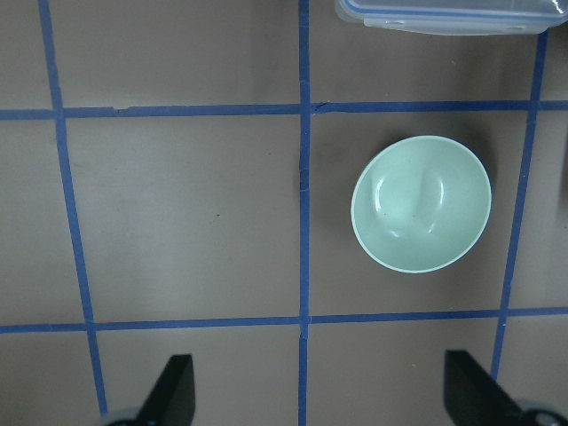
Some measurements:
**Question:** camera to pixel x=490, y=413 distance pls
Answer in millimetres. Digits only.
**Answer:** 112

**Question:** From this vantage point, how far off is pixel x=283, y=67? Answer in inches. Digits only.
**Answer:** 16.0

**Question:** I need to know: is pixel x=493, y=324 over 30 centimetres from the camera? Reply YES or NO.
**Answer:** YES.

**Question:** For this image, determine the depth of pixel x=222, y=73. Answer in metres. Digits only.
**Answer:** 0.407

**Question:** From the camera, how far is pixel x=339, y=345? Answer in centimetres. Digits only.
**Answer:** 49.7

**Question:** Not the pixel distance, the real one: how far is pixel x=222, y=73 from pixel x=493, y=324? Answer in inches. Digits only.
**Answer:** 16.7

